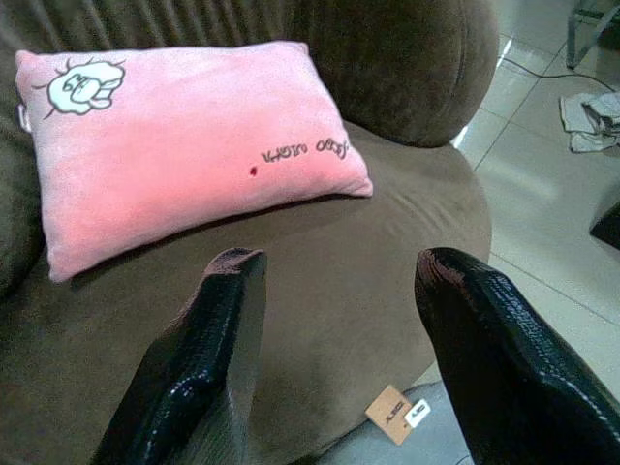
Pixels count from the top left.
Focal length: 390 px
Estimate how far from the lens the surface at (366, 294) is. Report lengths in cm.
about 47.5 cm

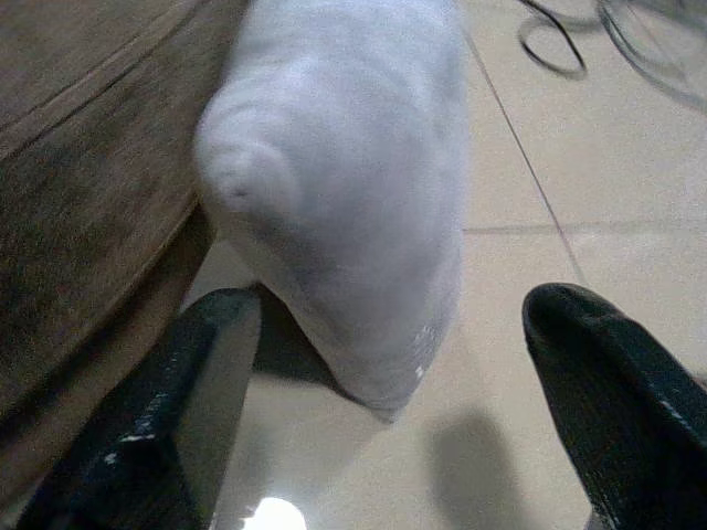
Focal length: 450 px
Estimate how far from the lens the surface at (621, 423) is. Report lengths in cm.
about 6.8 cm

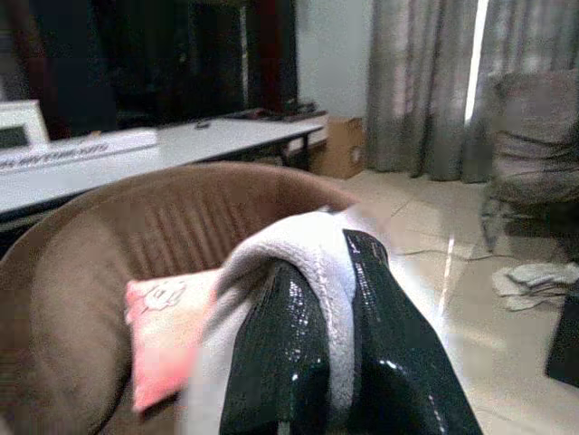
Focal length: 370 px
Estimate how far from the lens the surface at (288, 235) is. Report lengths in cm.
about 7.7 cm

